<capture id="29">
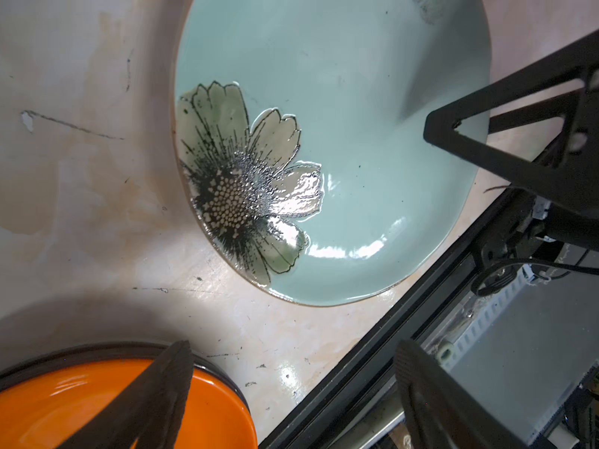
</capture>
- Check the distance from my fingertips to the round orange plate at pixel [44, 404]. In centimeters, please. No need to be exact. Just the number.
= 11
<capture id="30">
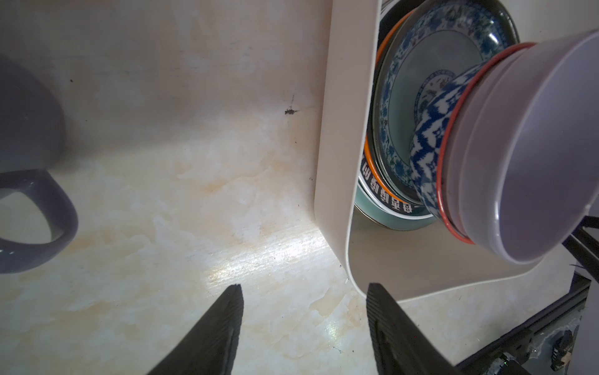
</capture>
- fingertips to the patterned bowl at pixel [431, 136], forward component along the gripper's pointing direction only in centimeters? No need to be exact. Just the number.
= 8
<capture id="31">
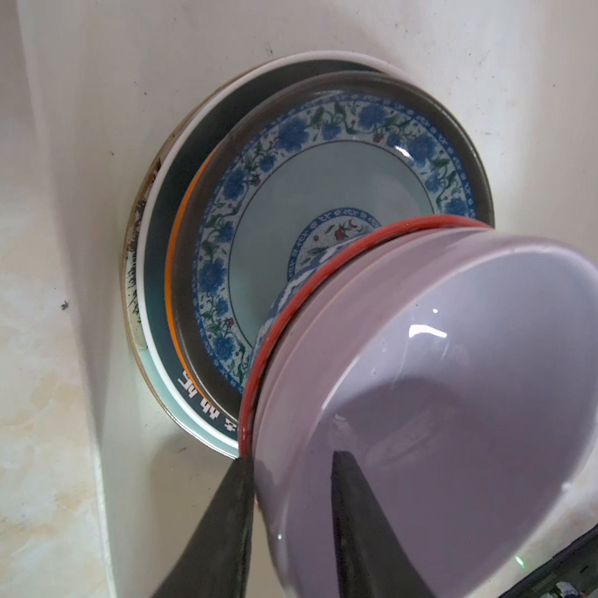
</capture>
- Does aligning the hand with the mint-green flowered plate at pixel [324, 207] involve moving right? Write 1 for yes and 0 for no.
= 1
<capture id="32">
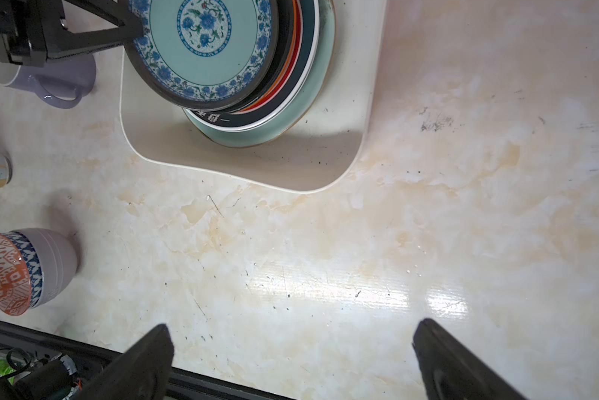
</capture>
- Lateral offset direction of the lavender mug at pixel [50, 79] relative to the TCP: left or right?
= left
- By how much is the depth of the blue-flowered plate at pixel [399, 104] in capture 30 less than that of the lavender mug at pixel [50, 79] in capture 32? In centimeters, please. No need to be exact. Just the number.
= 17
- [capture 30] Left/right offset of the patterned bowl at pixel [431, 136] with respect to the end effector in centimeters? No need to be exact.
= 9 right
